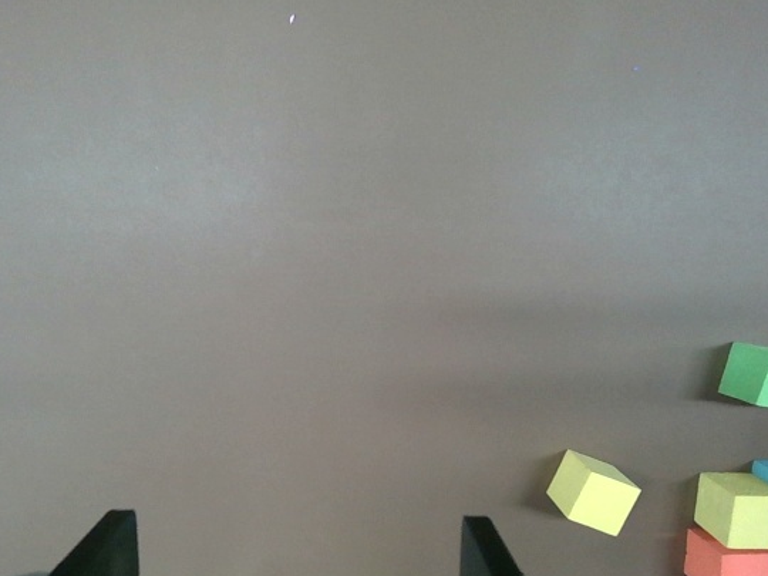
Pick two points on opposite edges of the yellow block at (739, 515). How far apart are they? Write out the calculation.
Actual size ≈ 8.5 cm
Endpoints: (738, 548), (741, 473)
Apparent size = sqrt((741 - 738)^2 + (548 - 473)^2) = 75 px
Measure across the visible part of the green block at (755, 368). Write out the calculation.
Actual size ≈ 6.2 cm
Endpoints: (750, 403), (759, 345)
Apparent size = sqrt((759 - 750)^2 + (403 - 345)^2) = 59 px
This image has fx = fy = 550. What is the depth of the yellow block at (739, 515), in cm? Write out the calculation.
Distance = focal length * actual size / apparent size = 550 * 8.5 / 75 = 62.3 cm
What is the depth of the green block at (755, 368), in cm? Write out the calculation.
Distance = focal length * actual size / apparent size = 550 * 6.2 / 59 = 57.8 cm
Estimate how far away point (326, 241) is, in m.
0.602
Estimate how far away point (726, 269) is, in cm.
60.2
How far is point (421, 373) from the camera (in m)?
0.628
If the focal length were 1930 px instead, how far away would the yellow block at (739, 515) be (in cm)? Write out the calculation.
Distance = focal length * actual size / apparent size = 1930 * 8.5 / 75 = 218.7 cm
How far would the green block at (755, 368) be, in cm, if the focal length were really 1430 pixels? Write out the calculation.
Distance = focal length * actual size / apparent size = 1430 * 6.2 / 59 = 150.3 cm
